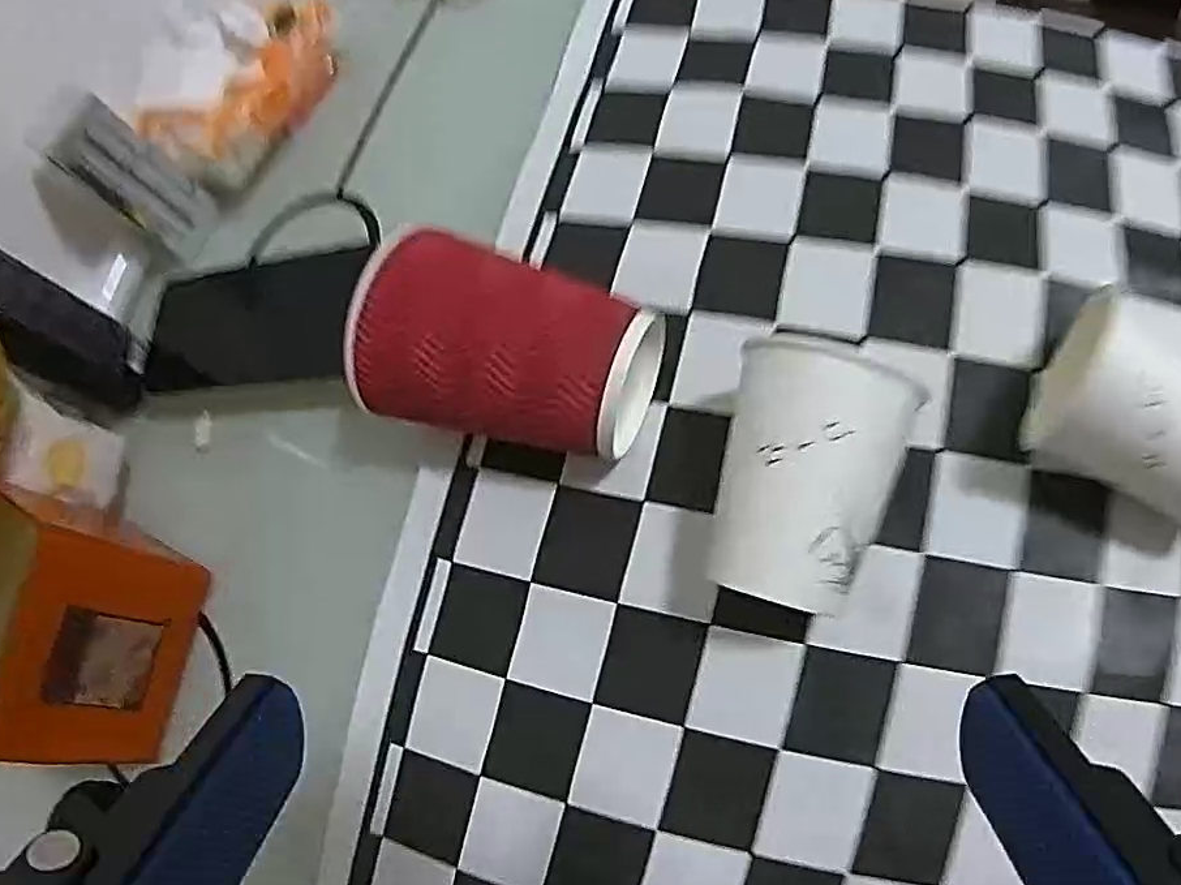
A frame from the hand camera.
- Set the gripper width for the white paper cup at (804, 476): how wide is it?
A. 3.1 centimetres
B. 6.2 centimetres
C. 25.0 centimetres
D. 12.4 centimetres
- B.
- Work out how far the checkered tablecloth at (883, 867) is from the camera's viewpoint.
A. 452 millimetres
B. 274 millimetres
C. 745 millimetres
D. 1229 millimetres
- B.
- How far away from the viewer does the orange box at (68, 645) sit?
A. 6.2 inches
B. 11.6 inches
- B.
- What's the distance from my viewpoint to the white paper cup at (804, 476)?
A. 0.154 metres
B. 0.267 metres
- B.
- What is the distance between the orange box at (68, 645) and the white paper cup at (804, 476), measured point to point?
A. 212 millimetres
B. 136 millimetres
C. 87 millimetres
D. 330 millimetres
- D.
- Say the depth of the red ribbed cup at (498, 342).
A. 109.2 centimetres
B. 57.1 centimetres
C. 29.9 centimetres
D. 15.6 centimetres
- C.
